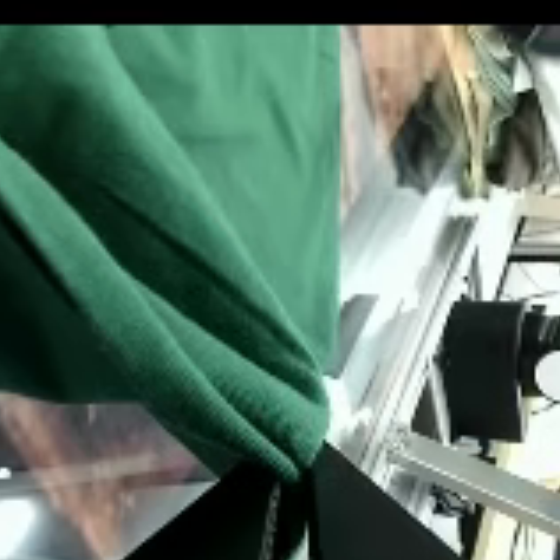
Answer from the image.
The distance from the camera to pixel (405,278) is 29.9 inches.
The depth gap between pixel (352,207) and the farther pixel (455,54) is 6.8 inches.
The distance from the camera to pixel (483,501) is 24.0 inches.
